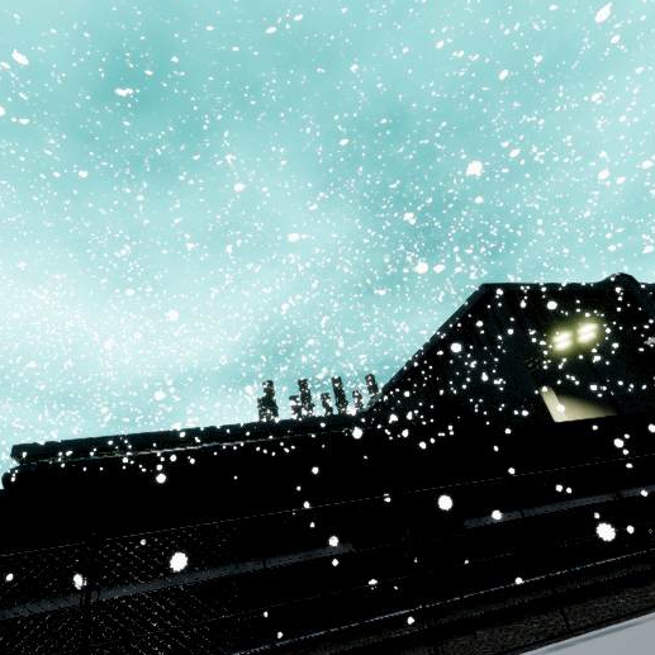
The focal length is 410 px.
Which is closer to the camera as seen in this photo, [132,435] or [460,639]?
[460,639]

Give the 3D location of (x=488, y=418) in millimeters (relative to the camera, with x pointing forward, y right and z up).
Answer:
(30307, 11488, -6613)

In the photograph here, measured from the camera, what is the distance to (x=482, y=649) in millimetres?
6037

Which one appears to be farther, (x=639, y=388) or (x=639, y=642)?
(x=639, y=388)

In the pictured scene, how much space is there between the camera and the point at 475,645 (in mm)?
6185

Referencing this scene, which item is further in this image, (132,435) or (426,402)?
(426,402)

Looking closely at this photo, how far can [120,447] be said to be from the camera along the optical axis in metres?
26.0

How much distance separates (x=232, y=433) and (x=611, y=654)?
25.3m

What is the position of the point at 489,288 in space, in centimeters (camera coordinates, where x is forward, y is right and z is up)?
(2838, 1096, 264)

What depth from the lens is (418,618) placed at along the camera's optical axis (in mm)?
8531

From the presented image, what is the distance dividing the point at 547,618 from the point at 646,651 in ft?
6.39

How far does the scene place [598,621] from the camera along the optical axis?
6.19 m

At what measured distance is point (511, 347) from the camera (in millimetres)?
27364

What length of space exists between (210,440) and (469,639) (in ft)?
79.4

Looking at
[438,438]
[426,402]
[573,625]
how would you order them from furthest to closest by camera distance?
[426,402], [438,438], [573,625]

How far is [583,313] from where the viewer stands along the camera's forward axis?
31263 millimetres

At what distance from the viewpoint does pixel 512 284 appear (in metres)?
29.3

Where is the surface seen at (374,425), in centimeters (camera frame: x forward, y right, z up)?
(3241, 357, -771)

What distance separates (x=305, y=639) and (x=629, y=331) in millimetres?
32350

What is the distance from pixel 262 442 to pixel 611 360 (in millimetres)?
24620

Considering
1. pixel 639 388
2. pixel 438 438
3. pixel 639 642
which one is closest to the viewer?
pixel 639 642

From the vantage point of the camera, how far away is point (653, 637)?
5.52 metres

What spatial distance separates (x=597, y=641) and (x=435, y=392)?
30212 mm
